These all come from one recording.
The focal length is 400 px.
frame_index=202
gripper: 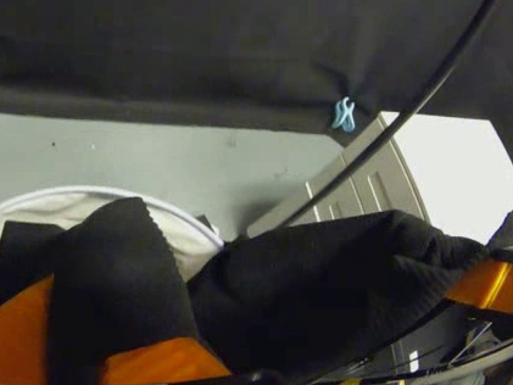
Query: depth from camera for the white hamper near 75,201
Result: 18.6in
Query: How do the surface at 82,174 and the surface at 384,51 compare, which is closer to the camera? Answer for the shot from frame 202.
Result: the surface at 82,174
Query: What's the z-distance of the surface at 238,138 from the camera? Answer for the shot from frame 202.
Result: 50.7in
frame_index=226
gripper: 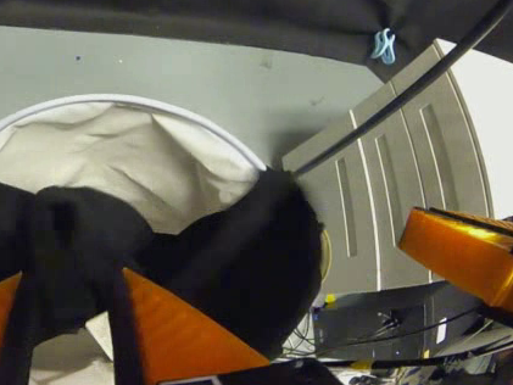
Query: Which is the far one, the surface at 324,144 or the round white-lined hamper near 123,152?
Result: the surface at 324,144
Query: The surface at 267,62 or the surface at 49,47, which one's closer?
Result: the surface at 49,47
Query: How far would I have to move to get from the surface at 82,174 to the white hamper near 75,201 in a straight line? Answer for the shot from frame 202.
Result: 20.7in
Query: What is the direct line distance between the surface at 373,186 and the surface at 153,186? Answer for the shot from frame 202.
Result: 23.5in
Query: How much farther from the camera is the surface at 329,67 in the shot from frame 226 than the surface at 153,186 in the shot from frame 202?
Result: 9.1in
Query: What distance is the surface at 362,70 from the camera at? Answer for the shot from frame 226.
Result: 53.5in
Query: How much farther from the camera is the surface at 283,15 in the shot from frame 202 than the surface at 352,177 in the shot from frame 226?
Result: 5.5in
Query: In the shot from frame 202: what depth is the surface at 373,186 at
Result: 28.6in
